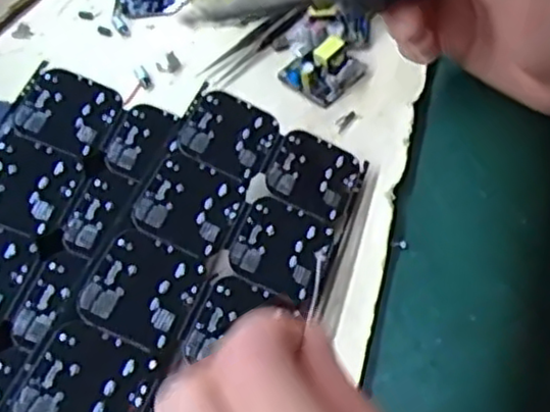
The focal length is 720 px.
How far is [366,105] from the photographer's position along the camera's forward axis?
0.353m

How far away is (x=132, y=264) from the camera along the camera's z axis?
27.2cm

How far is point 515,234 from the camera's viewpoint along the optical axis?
0.988 feet

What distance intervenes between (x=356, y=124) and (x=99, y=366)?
0.545 feet

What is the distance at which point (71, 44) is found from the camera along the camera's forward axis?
1.398 ft

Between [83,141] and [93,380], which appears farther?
[83,141]

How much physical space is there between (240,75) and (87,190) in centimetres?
11.9

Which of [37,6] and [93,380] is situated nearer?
[93,380]

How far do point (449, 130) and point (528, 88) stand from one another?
0.136 feet

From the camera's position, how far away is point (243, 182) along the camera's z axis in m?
0.303

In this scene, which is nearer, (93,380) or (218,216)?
(93,380)

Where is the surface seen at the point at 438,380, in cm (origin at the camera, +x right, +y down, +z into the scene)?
(6.1, 6.5, 27.0)

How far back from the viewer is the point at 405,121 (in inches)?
13.39

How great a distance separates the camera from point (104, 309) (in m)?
0.262

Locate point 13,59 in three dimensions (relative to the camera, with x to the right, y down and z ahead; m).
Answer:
(-0.152, -0.086, 0.429)

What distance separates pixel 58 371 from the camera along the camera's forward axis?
0.245 meters

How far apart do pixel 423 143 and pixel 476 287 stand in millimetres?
77

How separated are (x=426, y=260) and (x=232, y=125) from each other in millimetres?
102

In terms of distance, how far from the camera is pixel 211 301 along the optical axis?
0.273 metres

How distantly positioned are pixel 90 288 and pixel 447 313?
135mm

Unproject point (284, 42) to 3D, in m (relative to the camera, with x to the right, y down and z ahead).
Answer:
(0.005, -0.089, 0.388)

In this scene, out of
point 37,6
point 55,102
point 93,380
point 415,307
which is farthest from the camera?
point 37,6

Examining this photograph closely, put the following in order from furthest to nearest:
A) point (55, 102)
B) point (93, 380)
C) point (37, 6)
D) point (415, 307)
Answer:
point (37, 6)
point (55, 102)
point (415, 307)
point (93, 380)
